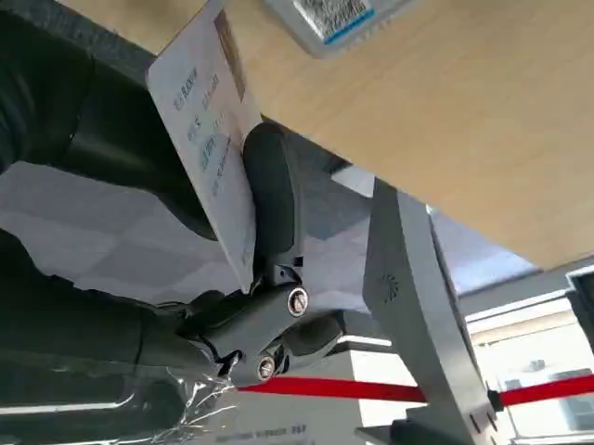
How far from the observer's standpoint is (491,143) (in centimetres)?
29.2

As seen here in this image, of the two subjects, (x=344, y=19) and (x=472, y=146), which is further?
(x=472, y=146)

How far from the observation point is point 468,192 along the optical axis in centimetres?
34.9

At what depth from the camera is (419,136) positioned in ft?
0.901

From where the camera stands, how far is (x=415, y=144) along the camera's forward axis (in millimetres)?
280

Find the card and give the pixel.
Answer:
(208, 126)

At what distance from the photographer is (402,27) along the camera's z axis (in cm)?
19.7

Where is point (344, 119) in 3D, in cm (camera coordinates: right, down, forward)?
(2.8, -6.3, 24.7)

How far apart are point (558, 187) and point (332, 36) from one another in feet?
0.979

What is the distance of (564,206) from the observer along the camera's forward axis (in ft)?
1.314

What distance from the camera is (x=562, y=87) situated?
0.253 meters

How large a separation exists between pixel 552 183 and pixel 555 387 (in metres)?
1.221

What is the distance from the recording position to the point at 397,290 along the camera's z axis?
1266 millimetres

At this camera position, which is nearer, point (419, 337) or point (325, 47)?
point (325, 47)

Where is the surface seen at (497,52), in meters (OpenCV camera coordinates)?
(0.106, -0.091, 0.220)

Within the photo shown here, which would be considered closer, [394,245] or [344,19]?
[344,19]

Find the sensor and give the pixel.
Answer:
(328, 19)

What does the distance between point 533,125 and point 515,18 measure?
10.0 cm

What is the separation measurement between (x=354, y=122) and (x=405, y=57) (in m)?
0.050
